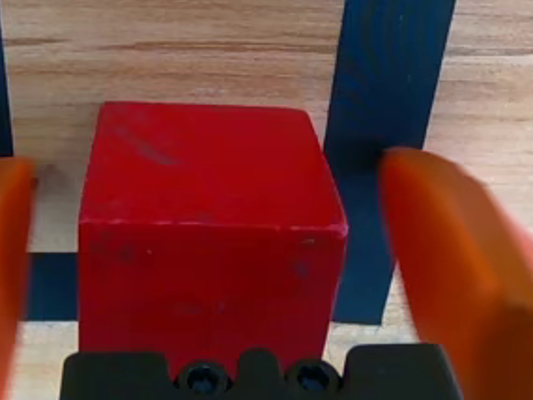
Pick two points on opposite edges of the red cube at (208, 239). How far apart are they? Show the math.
Actual size: about 3.9 cm
Opposite edges: (78, 234), (344, 245)
Apparent size = sqrt((344 - 78)^2 + (245 - 234)^2) = 266 px
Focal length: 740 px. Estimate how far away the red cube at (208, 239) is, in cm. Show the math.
Depth = focal length * actual size / apparent size = 740 * 3.9 / 266 = 10.8 cm
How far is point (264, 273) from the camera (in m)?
0.110
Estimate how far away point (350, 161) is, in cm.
14.8
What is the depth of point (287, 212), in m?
0.110
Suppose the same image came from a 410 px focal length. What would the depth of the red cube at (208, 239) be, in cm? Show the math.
Depth = focal length * actual size / apparent size = 410 * 3.9 / 266 = 6.0 cm
